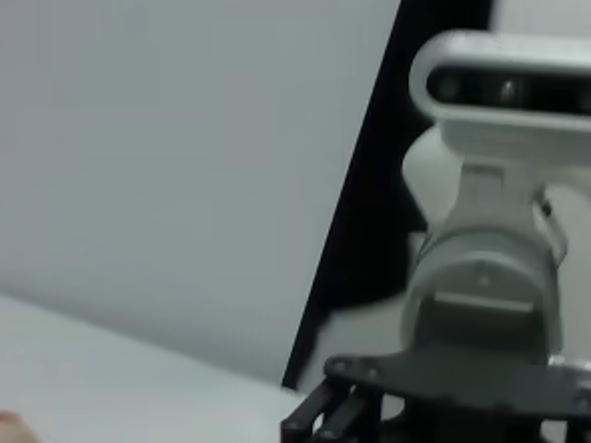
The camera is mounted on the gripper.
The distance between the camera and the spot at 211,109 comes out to 90 cm.
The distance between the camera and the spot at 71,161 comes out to 90 cm.
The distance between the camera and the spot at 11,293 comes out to 90 cm.
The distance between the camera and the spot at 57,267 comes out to 90 cm.
